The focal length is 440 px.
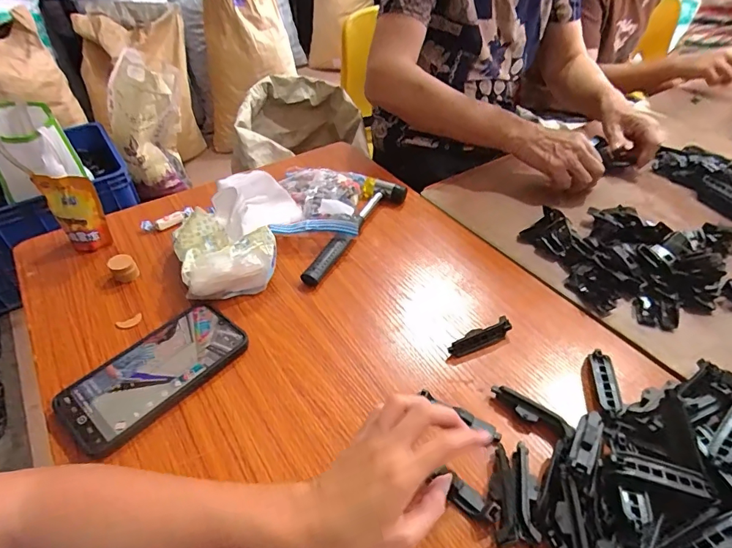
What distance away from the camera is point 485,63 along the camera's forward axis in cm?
81.9

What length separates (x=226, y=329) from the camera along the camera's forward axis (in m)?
0.452

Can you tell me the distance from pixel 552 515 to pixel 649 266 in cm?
32.9

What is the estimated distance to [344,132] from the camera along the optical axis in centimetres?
104.5

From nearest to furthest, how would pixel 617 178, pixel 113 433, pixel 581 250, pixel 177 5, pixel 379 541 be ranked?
pixel 379 541, pixel 113 433, pixel 581 250, pixel 617 178, pixel 177 5

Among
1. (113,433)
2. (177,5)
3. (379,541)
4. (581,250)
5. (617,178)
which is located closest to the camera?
(379,541)

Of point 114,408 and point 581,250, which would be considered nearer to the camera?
point 114,408

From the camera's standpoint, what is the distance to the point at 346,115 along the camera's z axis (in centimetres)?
100.3

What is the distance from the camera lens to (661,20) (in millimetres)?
1773

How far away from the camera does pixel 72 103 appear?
172.6 centimetres

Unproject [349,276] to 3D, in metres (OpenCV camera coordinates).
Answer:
(-0.020, 0.003, 0.534)

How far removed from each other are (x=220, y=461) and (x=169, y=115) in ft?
5.205

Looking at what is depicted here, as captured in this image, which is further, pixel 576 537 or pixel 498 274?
pixel 498 274

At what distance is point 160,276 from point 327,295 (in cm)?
20.4

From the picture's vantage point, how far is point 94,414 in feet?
1.250

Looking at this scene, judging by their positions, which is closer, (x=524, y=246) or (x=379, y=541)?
(x=379, y=541)

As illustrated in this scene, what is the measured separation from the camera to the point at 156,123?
1.641m

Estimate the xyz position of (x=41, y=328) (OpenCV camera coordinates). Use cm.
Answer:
(-34.7, 5.9, 47.2)

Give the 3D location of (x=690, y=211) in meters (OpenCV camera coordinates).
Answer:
(0.456, -0.087, 0.622)

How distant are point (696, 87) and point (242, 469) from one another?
114.1cm

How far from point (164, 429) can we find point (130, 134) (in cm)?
154.4

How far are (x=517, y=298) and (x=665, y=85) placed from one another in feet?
2.676

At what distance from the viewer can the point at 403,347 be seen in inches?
17.82
